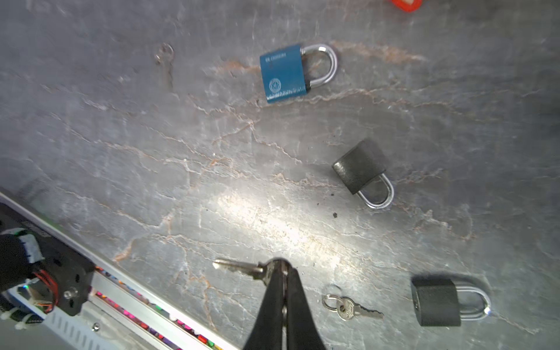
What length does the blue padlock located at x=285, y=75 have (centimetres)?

Approx. 6 centimetres

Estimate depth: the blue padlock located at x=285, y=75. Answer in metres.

Approx. 0.16 metres

